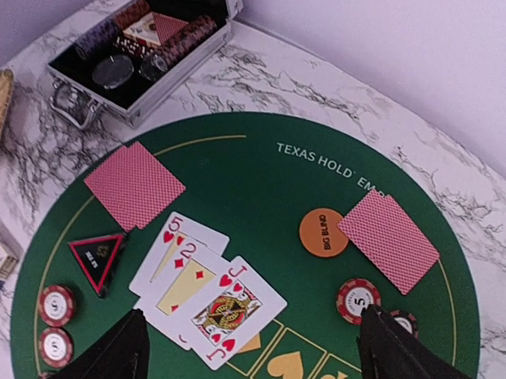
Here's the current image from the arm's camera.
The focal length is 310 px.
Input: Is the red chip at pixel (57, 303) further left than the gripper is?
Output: Yes.
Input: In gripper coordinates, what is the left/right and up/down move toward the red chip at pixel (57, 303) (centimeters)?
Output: 18.3 cm left and 12.2 cm down.
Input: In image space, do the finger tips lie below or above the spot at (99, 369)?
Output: Above.
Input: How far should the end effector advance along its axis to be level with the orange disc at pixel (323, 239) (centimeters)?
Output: 16.0 cm.
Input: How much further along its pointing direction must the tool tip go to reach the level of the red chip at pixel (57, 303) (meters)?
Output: 0.092 m.
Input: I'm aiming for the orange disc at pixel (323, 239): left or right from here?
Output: Right.
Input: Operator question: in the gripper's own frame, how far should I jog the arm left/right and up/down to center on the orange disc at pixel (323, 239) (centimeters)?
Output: 6.7 cm right and 8.9 cm down.
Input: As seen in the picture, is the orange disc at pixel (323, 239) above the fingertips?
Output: Yes.
